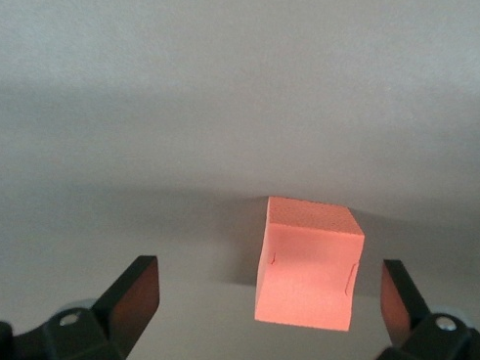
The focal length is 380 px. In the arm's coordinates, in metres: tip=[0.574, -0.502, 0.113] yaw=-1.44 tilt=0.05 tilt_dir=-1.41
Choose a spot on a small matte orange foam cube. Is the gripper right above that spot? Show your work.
Small matte orange foam cube: at (308, 263)
Going straight down, the gripper lands at: (271, 240)
Offset right in the picture ~ 0.020 m
Offset up in the picture ~ -0.015 m
Picture right, in the arm's axes = (cos(yaw), sin(yaw)) = (cos(-1.44), sin(-1.44)) = (0.130, -0.991)
Picture up, in the arm's axes = (-sin(yaw), cos(yaw)) = (0.991, 0.130)
Move = offset right * picture right + offset up * picture up = 0.020 * (0.130, -0.991) + (-0.015) * (0.991, 0.130) = (-0.012, -0.022) m
Goal = tip + move = (0.574, -0.502) + (-0.012, -0.022) = (0.562, -0.524) m
Distance to move = sqrt((-0.012)**2 + (-0.022)**2) = 0.025 m
Lined up (within 0.02 m)? 0.025 >= 0.02, so no
